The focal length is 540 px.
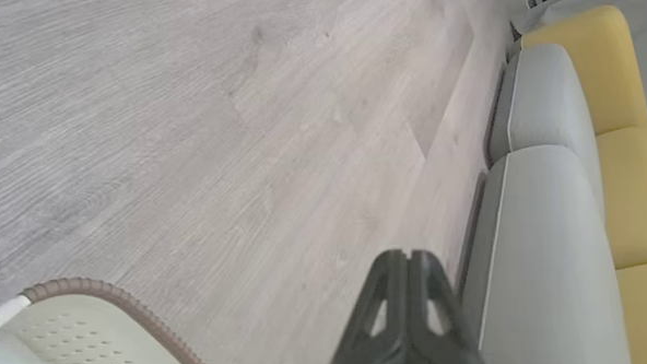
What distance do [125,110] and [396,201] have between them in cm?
69.9

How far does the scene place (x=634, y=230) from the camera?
2.028 meters

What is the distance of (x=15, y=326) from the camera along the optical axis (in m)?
0.416

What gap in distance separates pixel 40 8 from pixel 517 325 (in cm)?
99.9

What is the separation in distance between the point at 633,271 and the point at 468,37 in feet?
3.979

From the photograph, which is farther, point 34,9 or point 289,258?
point 289,258

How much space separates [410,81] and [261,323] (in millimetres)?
965

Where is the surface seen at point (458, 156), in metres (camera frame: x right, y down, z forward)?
(0.449, -0.087, 1.748)

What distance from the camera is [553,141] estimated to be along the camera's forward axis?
1.852m

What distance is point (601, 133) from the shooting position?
2867 millimetres

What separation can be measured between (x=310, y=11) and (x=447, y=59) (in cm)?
94.6

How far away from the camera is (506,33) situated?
322.7cm

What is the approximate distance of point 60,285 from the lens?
1.291 ft

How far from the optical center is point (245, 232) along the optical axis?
786 millimetres

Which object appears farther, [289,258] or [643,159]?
[643,159]

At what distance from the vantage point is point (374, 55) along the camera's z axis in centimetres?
136.1

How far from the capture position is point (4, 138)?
0.550 metres

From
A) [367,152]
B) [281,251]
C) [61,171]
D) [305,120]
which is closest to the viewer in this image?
[61,171]

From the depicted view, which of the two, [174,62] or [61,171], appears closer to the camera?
[61,171]

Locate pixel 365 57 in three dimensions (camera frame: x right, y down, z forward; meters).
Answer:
(0.103, -0.304, 1.308)

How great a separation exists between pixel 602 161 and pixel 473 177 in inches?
48.26

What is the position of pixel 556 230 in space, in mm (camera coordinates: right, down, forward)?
(627, 129, 1362)

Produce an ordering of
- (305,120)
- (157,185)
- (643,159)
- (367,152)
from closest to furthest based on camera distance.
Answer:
(157,185)
(305,120)
(367,152)
(643,159)
